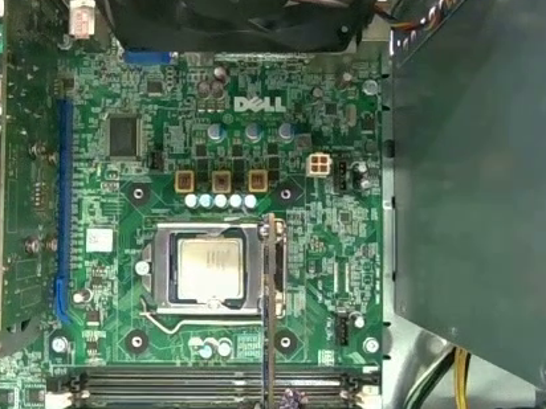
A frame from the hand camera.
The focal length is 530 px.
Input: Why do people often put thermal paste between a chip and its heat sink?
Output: It fills the tiny air gaps between them so that heat passes to the heat sink more easily.
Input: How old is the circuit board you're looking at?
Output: I can't tell how old the board is just by looking at it.
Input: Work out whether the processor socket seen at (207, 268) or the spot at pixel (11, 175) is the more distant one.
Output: the processor socket seen at (207, 268)
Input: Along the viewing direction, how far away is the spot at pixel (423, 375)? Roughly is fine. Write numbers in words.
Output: two hundred sixty-three millimetres
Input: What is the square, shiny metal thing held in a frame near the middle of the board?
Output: It's a computer processor sitting in its socket.
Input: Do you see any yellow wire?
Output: Yes, there's a yellow wire near the bottom right.
